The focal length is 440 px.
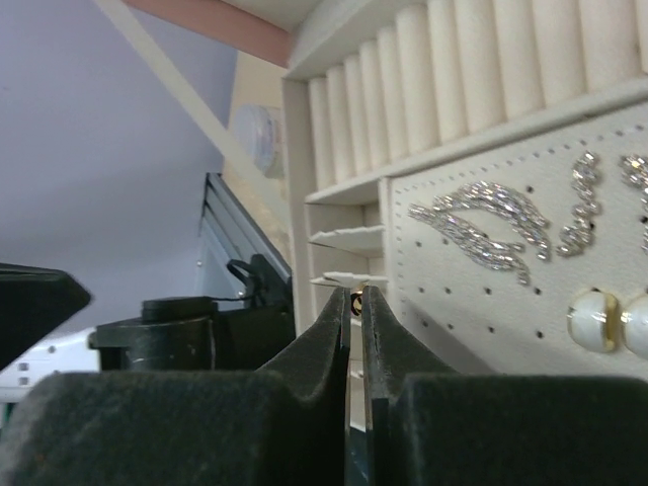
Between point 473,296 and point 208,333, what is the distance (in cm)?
24.7

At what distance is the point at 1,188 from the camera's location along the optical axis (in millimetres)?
498

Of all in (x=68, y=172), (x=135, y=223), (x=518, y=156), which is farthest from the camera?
(x=135, y=223)

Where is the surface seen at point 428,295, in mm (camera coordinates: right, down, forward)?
(37, 18, 150)

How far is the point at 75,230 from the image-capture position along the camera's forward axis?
55.7 cm

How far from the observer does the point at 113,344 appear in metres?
0.32

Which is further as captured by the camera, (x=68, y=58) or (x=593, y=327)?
(x=68, y=58)

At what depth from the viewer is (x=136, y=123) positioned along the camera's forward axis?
20.79 inches

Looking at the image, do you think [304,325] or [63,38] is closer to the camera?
[304,325]

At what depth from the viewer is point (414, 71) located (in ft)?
0.54

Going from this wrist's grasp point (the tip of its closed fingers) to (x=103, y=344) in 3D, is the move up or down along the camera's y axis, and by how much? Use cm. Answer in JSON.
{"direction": "down", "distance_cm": 5.5}

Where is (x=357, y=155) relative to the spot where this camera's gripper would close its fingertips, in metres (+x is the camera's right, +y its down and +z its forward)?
(0.004, -0.057, 0.050)

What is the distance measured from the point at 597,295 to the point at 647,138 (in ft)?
0.12

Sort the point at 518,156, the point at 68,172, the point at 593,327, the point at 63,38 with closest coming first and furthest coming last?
1. the point at 593,327
2. the point at 518,156
3. the point at 63,38
4. the point at 68,172

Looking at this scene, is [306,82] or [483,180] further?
[306,82]

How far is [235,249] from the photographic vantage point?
534 millimetres

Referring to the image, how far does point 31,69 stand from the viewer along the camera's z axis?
460mm

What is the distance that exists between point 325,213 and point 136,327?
18.2 centimetres

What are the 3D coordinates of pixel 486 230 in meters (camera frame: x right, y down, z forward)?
(0.049, -0.004, 0.129)

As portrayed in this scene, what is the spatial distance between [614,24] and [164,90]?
507 millimetres

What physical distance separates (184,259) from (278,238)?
0.869 feet

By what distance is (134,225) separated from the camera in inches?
23.22

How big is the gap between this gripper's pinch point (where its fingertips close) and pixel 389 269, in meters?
0.02

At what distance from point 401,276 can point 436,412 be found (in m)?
0.13

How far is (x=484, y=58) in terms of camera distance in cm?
13.7

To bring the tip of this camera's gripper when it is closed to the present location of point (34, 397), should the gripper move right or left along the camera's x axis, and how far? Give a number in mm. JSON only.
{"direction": "left", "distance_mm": 33}

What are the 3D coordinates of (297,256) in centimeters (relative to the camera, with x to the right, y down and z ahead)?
(-1.3, 0.7, 21.9)
